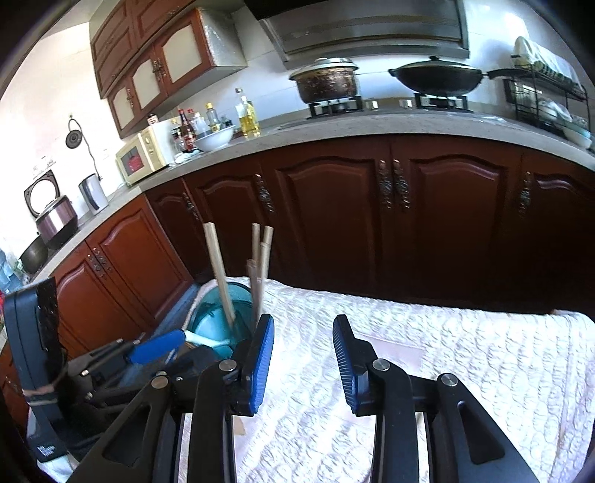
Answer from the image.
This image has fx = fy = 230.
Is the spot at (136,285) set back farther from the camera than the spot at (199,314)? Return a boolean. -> true
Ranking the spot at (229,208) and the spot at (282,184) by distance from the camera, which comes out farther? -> the spot at (229,208)
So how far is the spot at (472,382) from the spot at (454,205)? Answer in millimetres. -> 494 mm
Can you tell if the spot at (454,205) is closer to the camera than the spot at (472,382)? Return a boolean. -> false
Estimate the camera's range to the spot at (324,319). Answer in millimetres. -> 357 mm
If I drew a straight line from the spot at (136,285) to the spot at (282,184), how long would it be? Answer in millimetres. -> 969 mm
